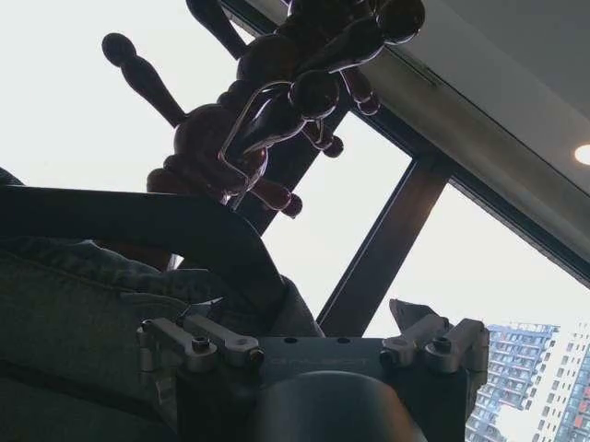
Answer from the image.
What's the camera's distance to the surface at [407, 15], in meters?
0.233 m.
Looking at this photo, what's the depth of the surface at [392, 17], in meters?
0.236 m.
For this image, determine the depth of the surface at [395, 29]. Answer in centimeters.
24.0 cm.
